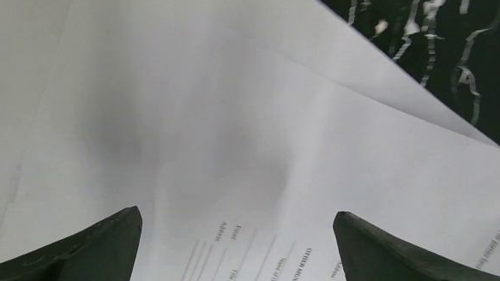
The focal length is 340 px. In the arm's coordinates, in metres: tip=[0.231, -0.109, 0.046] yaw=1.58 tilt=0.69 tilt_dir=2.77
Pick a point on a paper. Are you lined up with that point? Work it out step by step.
Paper: at (239, 151)
Spot straight below the gripper: (220, 195)
Gap right in the image: about 0.011 m
Gap up in the image: about 0.024 m
Image right, in the arm's axes = (cos(yaw), sin(yaw)) = (cos(1.58), sin(1.58)) = (-0.009, 1.000)
Image up, in the arm's axes = (-sin(yaw), cos(yaw)) = (-1.000, -0.009)
Move = gap right * image right + gap up * image up = 0.011 * (-0.009, 1.000) + 0.024 * (-1.000, -0.009) = (-0.024, 0.011) m
Goal = tip + move = (0.231, -0.109) + (-0.024, 0.011) = (0.207, -0.098) m
Distance to move = sqrt((-0.024)^2 + 0.011^2) = 0.026 m
Lined up (within 0.02 m)? 0.026 >= 0.02, so no
